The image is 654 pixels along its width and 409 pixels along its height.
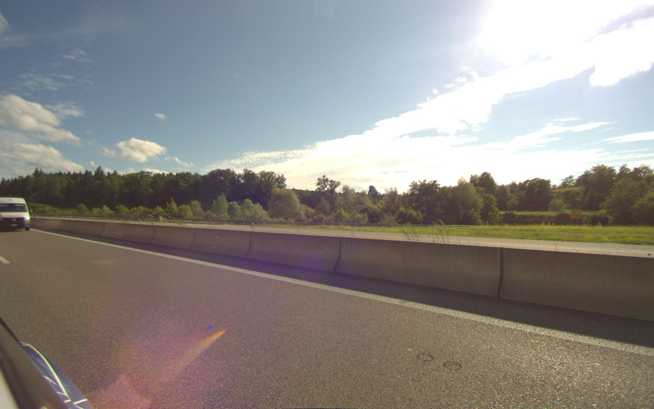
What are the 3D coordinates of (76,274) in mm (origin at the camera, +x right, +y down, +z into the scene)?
(-5976, 1694, 8281)

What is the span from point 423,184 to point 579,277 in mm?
60426

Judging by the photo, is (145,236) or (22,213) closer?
(145,236)

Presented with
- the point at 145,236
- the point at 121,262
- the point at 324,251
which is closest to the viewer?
the point at 324,251

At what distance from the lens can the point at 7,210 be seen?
27693 millimetres

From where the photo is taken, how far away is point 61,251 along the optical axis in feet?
44.4

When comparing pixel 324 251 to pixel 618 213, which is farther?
pixel 618 213

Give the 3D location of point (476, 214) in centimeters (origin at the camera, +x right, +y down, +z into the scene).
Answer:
(2869, 202, 6301)

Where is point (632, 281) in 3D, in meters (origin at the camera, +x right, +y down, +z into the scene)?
(4.22, 1.03, 4.62)

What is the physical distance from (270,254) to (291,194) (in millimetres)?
57919

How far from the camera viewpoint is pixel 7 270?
9.03 m

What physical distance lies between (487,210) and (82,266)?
2736 inches

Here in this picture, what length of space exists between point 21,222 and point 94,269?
81.9 ft

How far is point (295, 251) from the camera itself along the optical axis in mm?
8983

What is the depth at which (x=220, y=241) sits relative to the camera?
11.4 meters

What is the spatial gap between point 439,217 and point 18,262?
55.8m

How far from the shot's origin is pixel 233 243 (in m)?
10.9

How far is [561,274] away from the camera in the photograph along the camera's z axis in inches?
201

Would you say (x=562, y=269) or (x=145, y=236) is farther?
(x=145, y=236)

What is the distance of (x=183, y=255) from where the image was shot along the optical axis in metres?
11.9

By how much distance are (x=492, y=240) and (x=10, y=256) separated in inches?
963

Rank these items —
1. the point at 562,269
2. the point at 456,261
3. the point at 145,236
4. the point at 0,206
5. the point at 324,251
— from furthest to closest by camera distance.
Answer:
the point at 0,206
the point at 145,236
the point at 324,251
the point at 456,261
the point at 562,269

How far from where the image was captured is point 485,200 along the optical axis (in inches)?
2704
